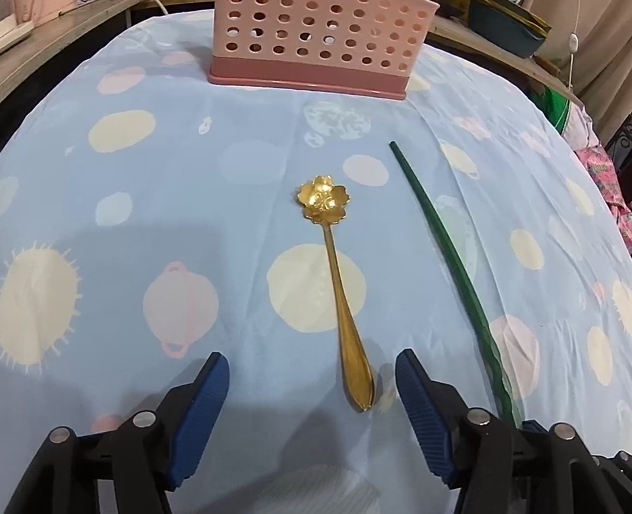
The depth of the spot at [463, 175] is 8.5 inches.
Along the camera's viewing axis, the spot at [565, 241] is 8.2 inches out.
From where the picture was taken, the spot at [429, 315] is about 5.8 inches away.
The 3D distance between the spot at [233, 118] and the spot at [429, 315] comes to 7.0 inches.
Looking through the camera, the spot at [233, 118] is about 8.0 inches away.
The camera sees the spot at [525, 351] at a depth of 5.7 inches.
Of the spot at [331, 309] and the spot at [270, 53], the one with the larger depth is the spot at [270, 53].
